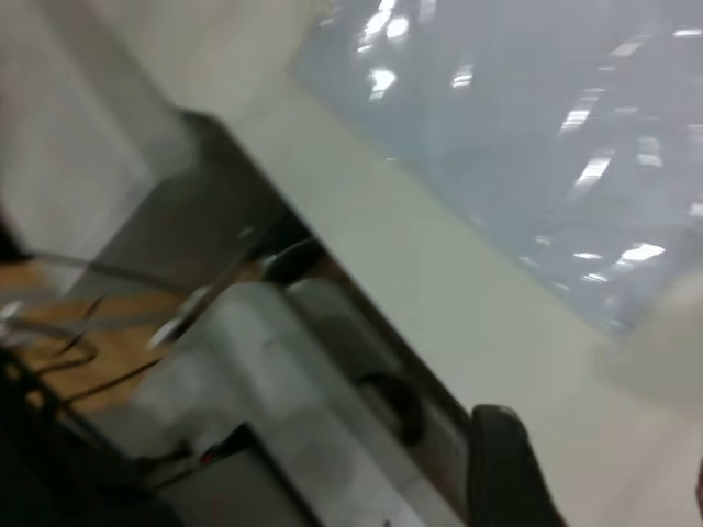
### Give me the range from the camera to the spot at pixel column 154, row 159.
The range from the camera to the spot at pixel column 154, row 159 is 37.5 inches.

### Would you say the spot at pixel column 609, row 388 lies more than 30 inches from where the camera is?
no

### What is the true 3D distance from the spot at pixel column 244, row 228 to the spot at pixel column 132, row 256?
The 3D distance between the spot at pixel column 244, row 228 and the spot at pixel column 132, row 256 comes to 8.8 inches.

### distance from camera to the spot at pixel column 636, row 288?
In camera coordinates, the spot at pixel column 636, row 288 has a depth of 16.5 inches.

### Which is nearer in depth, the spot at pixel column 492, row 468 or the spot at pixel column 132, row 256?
The spot at pixel column 492, row 468 and the spot at pixel column 132, row 256 differ in depth, and the closer of them is the spot at pixel column 492, row 468.

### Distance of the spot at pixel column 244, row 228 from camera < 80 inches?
yes

